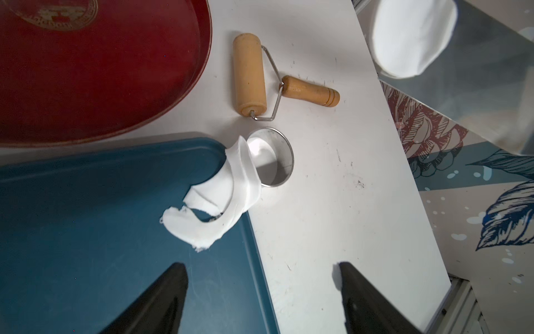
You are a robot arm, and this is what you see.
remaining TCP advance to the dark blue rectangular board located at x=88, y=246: 5 cm.
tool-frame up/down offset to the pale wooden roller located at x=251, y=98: Up by 5 cm.
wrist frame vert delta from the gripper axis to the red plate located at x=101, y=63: Up by 9 cm.
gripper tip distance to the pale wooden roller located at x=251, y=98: 18 cm.
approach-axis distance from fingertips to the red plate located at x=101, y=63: 15 cm.
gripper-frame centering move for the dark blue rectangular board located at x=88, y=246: Left by 15 cm; down by 4 cm.
